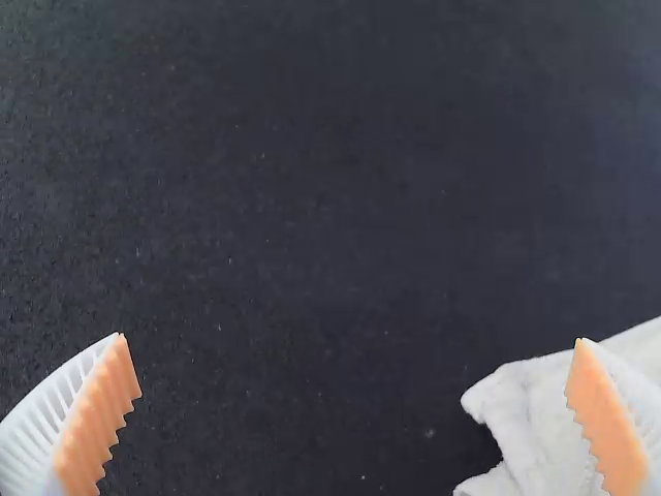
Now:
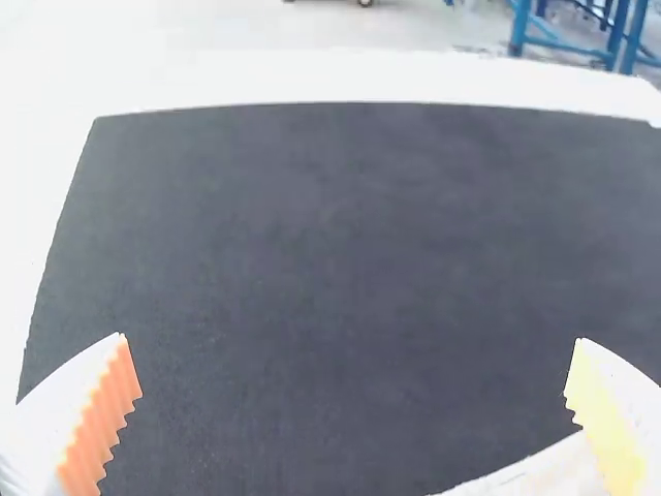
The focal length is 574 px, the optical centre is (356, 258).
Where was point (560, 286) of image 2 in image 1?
[613, 111]
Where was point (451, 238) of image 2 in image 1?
[492, 19]
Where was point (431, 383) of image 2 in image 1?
[473, 188]
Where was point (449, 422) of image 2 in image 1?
[497, 248]
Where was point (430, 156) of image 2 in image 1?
out of view
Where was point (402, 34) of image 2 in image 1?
out of view
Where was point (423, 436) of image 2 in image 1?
[464, 263]
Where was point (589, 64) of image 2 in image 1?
out of view
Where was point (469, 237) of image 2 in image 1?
[512, 24]
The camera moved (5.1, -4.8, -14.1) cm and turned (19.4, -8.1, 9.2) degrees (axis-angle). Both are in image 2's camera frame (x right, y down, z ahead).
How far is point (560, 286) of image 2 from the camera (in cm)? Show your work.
In image 1: (613, 111)
Lens distortion: too large to triangulate
Depth ≈ 53.8 cm
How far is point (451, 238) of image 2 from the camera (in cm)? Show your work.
In image 1: (492, 19)
Lens distortion: too large to triangulate
Depth ≈ 57.6 cm
